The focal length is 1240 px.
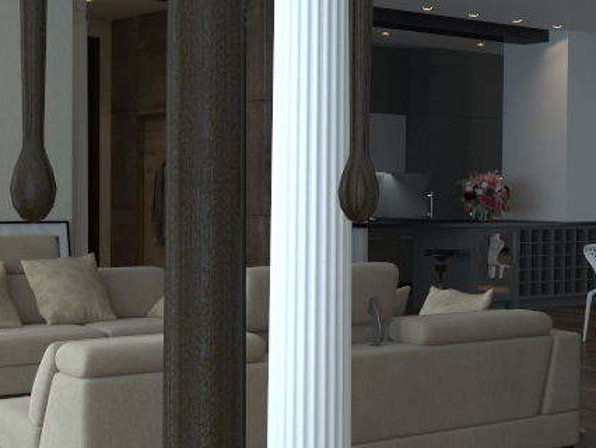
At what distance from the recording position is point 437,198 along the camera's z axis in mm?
15120

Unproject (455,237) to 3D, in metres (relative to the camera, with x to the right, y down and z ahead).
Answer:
(1.62, 0.14, 12.65)

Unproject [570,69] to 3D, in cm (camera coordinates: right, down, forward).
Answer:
(293, -167, 1317)

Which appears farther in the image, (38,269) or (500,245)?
(500,245)

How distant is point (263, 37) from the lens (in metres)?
10.9

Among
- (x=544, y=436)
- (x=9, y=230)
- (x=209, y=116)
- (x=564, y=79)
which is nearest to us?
(x=209, y=116)

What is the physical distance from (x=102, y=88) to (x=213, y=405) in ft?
43.5

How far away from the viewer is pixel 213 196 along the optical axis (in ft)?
0.83

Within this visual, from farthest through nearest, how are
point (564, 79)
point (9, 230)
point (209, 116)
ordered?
point (564, 79)
point (9, 230)
point (209, 116)

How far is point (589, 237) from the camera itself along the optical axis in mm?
13670

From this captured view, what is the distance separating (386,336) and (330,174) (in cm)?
301

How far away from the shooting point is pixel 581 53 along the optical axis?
522 inches

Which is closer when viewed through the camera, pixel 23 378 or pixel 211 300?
pixel 211 300

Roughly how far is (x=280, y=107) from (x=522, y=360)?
331 cm

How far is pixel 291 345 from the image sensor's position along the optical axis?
261cm

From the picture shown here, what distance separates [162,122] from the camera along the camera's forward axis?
12654mm

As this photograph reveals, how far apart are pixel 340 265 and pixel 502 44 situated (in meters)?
12.3

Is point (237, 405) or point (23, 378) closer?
point (237, 405)

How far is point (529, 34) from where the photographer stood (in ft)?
43.3

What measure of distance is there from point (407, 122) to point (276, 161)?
12.8m

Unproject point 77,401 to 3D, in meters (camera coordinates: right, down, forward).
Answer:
(-0.77, 0.62, 4.45)

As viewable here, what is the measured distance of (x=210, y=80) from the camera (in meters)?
0.25

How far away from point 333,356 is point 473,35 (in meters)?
10.8
